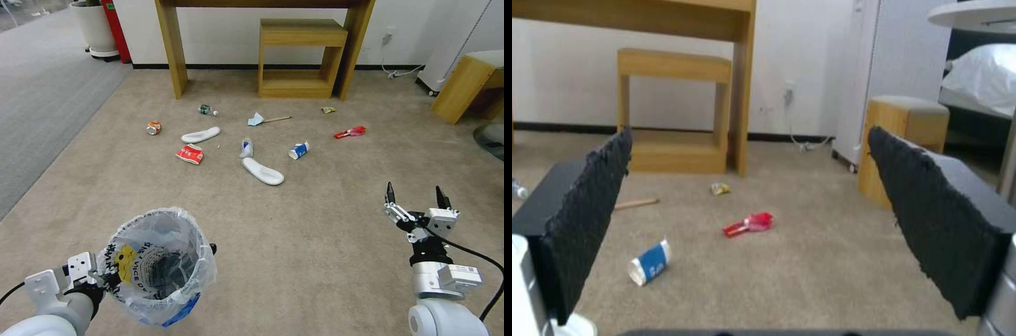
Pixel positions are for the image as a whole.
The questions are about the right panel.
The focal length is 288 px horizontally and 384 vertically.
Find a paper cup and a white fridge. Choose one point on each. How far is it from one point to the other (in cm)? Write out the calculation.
Paper cup: pixel (649, 264), depth: about 88.1 cm
White fridge: pixel (901, 43), depth: about 175.9 cm
Offset across the image: about 150.7 cm
Depth offset = 175.9 - 88.1 = 87.8 cm
Distance = sqrt(offset across the image^2 + depth offset^2) = sqrt(150.7^2 + 87.8^2) = 174.4 cm
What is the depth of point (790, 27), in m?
2.226
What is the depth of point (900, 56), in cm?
177.7
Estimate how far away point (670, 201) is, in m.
1.324
